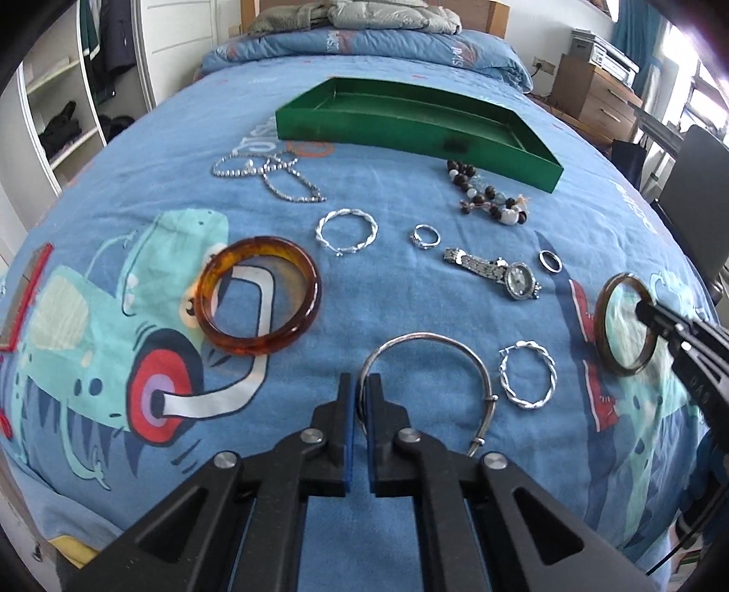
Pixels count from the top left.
- Which is the more faraway one, the surface at [306, 402] or the surface at [200, 245]? Return JSON.
- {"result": "surface at [200, 245]"}
- Which one is less deep in the scene, the surface at [341, 410] or the surface at [579, 425]? Return JSON.
- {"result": "surface at [341, 410]"}
- What's the straight distance from the surface at [484, 378] over to the surface at [306, 402]? Answer in centimetres. Return JSON.
- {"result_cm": 8.9}
- how about the surface at [340, 359], is it farther than 10 centimeters from the camera
Return JSON.
- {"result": true}
- Guess how far the surface at [323, 440] is from the lens. Answer in centimetres. Return JSON.
- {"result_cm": 7.1}
